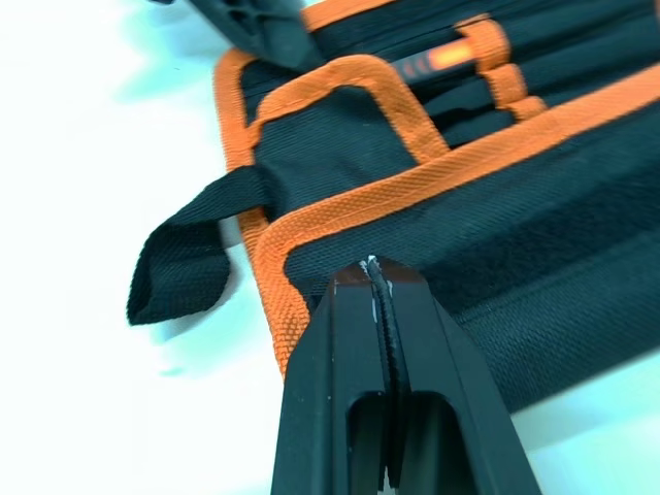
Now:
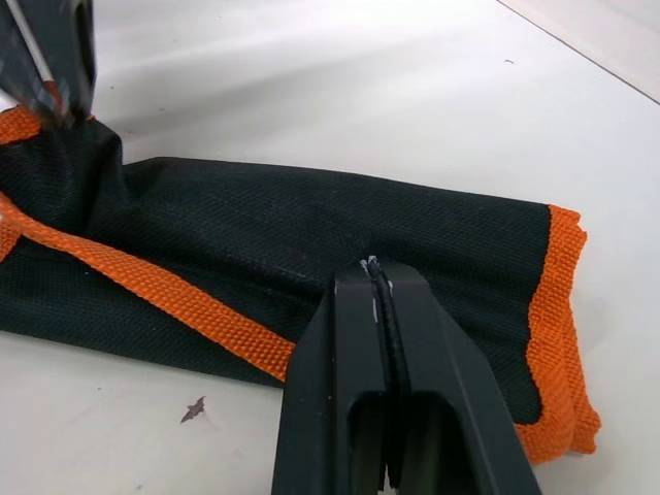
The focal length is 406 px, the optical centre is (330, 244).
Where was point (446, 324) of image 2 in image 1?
on the gripper
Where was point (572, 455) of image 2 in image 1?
out of view
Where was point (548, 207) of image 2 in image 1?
out of view
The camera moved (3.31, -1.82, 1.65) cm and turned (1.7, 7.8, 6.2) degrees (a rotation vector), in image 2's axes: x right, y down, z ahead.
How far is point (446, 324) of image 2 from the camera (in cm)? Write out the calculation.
Same point in image 1: it moves with the camera, so can't triangulate
Depth ~ 6.8 cm
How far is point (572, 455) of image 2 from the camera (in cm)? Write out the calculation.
Same point in image 1: out of view, so can't triangulate
Depth ~ 8.8 cm
